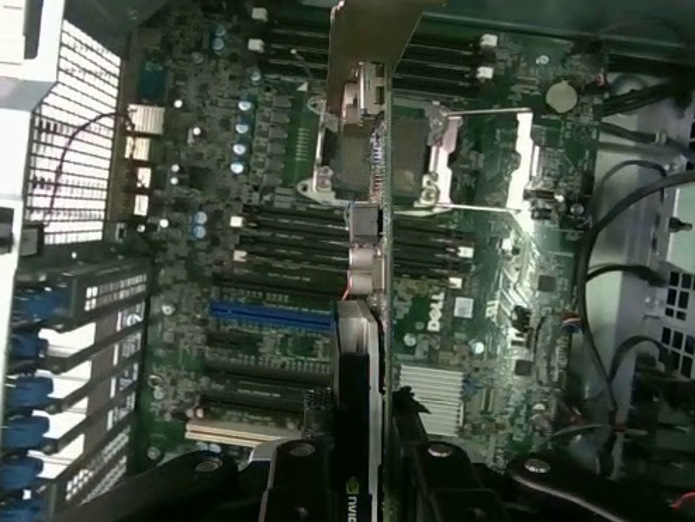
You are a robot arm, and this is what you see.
**Tell me the distance from the camera to the spot at pixel (47,417).
(A) 0.537 meters
(B) 0.135 meters
(C) 0.269 meters
(D) 1.070 meters**
(C)

**Could you estimate how far the spot at pixel (418,353) is from the camera?
(A) 0.201 meters
(B) 0.376 meters**
(B)

**What is the range offset of the spot at pixel (428,374) behind the spot at pixel (601,487)?
(A) 0.278 meters
(B) 0.408 meters**
(A)

**Depth of the spot at pixel (615,358) from the viewer?
(A) 0.770 meters
(B) 0.358 meters
(C) 1.656 meters**
(B)

**Is the spot at pixel (206,34) more distant from the camera than 0.5 meters?
(A) No
(B) Yes**
(A)

**Between the spot at pixel (47,417) and the spot at pixel (418,353), how far is it?
(A) 0.369 meters
(B) 0.222 meters**
(B)

**distance camera the spot at pixel (147,0)
(A) 0.295 meters
(B) 0.415 meters**
(A)

**For the log: distance between the spot at pixel (615,358) and the spot at pixel (428,374)?
(A) 0.080 meters
(B) 0.053 meters
(C) 0.119 meters
(D) 0.036 meters**
(C)

